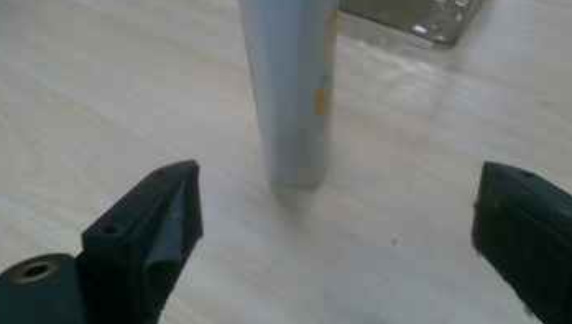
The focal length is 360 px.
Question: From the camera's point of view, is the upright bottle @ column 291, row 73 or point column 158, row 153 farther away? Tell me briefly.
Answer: Point column 158, row 153 is the more distant one.

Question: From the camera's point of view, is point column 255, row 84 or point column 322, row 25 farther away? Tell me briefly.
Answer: Point column 255, row 84 is the more distant one.

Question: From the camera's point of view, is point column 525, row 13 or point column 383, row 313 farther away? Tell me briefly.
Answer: Point column 525, row 13 is the more distant one.

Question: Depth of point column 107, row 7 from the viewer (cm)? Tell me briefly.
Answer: Roughly 30.0 centimetres.

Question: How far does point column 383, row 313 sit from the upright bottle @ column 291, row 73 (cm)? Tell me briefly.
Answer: I'd say 10.3 centimetres.

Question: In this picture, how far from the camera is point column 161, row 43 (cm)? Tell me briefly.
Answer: Depth: 26.5 centimetres.

